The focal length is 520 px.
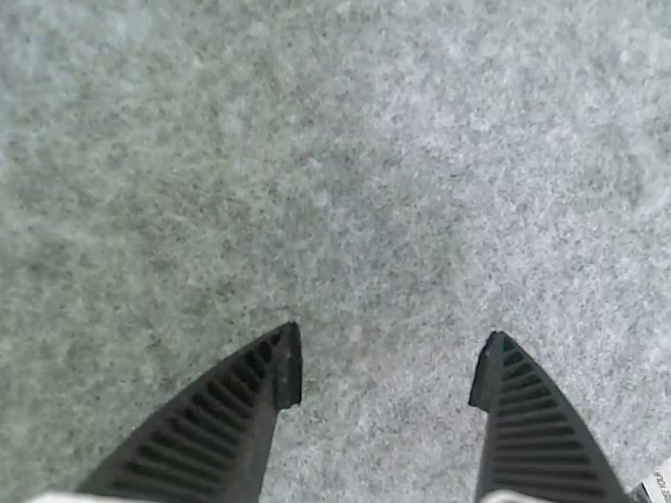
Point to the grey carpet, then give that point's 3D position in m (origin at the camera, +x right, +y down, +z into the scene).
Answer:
(309, 155), at (-0.007, -0.025, 0.135)

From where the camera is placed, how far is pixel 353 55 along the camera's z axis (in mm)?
138

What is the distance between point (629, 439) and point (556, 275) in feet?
0.200

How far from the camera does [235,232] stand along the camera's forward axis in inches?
5.09

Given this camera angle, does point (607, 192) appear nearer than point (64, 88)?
No

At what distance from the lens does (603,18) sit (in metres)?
0.161

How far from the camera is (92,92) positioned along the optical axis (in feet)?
0.390

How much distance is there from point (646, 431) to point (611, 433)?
0.57 inches

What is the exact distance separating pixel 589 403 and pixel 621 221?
5.8cm

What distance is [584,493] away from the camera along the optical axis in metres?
0.080

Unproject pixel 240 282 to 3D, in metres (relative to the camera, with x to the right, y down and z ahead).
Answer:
(-0.023, 0.008, 0.130)

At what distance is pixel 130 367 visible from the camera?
0.402 ft

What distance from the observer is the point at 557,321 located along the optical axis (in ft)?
0.519

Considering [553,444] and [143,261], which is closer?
[553,444]

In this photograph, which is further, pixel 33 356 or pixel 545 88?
pixel 545 88

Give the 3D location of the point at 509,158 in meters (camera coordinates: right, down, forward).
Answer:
(0.050, -0.027, 0.152)

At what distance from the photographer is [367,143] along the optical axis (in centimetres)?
13.9

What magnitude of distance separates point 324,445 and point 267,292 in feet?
0.142
